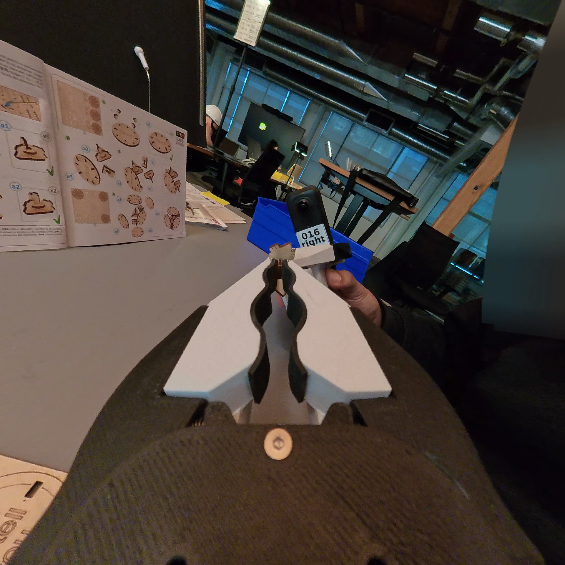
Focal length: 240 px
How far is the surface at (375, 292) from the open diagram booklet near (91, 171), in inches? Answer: 105.0
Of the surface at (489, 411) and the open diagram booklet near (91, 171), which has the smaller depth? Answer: surface at (489, 411)
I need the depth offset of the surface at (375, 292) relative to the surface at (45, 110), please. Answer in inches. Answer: 94.4
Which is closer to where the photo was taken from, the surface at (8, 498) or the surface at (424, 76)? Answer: surface at (8, 498)
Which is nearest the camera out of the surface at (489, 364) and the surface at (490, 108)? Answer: surface at (489, 364)
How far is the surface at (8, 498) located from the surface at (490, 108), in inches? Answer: 179.1
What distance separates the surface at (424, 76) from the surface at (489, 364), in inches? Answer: 198.9
